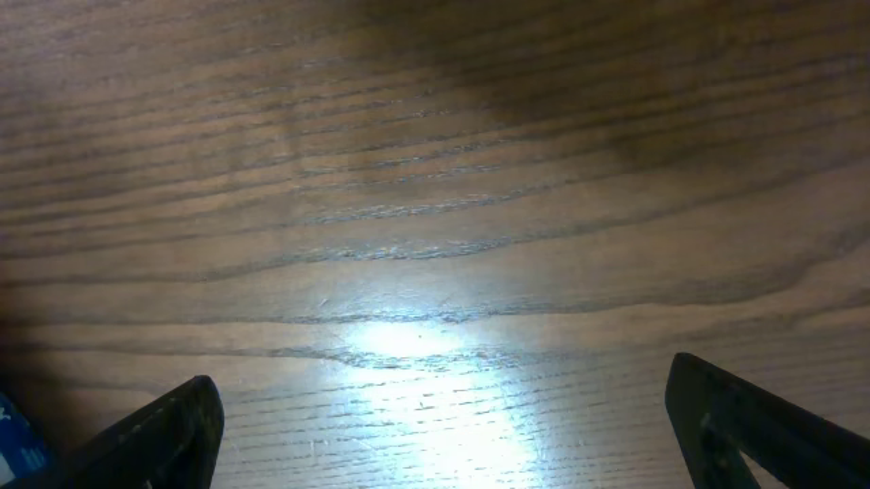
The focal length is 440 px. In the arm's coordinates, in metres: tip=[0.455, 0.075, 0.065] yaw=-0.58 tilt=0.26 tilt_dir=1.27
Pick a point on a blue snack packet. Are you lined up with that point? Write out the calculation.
Blue snack packet: at (25, 455)
Going straight down, the gripper lands at: (446, 301)
Offset right in the image ≈ -0.178 m
Offset up in the image ≈ -0.073 m
Image right, in the arm's axes = (cos(yaw), sin(yaw)) = (cos(-0.58), sin(-0.58)) = (0.836, -0.548)
Image up, in the arm's axes = (-sin(yaw), cos(yaw)) = (0.548, 0.836)
Move = offset right × image right + offset up × image up = -0.178 × (0.836, -0.548) + (-0.073) × (0.548, 0.836) = (-0.189, 0.037) m
New position = tip + move = (0.455, 0.075) + (-0.189, 0.037) = (0.266, 0.112) m
Length of the move = √((-0.189)² + 0.037²) = 0.193 m
Lined up (within 0.02 m)? 0.193 ≥ 0.02, so no
